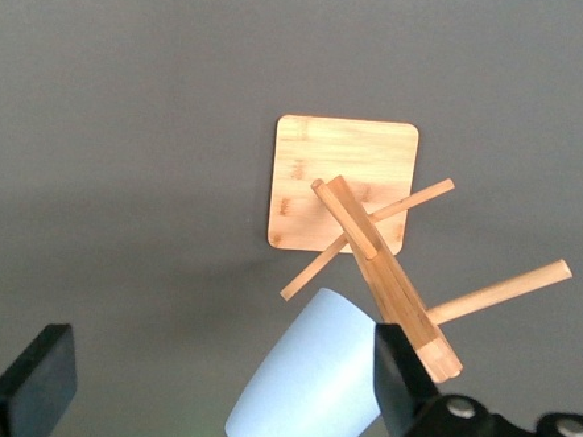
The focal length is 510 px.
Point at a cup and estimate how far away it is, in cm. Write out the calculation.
Position in the image: (318, 398)
Edges: (265, 358), (362, 433)
Size in pixels = sqrt((362 - 265)^2 + (433 - 358)^2) = 123 px
Physical size ≈ 7.0 cm
Depth = focal length * physical size / size in pixels = 510 * 7.0 / 123 = 29.0 cm
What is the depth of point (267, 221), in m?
0.610
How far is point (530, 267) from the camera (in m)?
0.623
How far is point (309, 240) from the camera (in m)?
0.607
